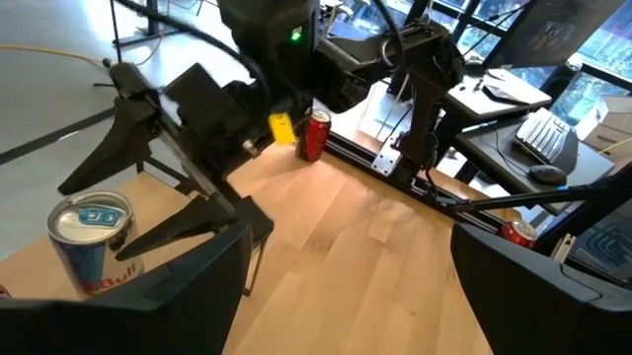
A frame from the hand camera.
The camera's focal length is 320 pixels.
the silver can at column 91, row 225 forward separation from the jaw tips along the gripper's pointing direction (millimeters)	102
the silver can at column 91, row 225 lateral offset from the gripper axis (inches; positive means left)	+6.8
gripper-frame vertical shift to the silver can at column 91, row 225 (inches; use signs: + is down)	+2.0
